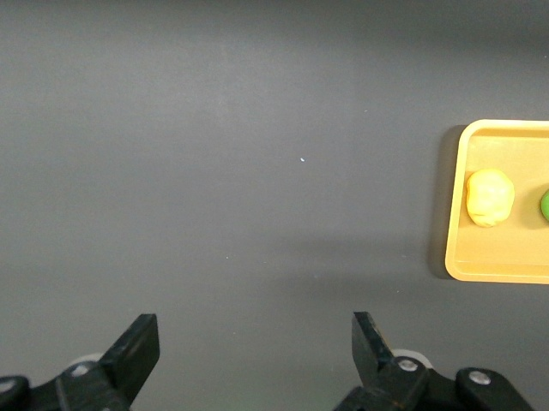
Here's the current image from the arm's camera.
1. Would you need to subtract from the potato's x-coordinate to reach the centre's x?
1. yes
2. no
1.
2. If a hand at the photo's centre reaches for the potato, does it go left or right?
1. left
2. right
2.
